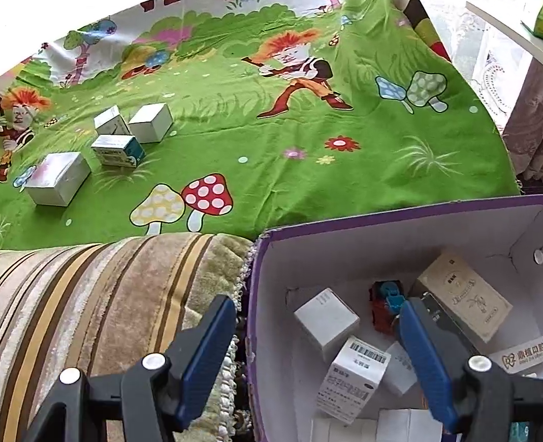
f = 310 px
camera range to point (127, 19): 585 mm
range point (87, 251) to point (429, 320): 237 mm
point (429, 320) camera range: 92 mm
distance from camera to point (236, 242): 257 mm
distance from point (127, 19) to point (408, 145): 711 mm
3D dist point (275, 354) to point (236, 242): 98 mm
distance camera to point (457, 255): 298 mm
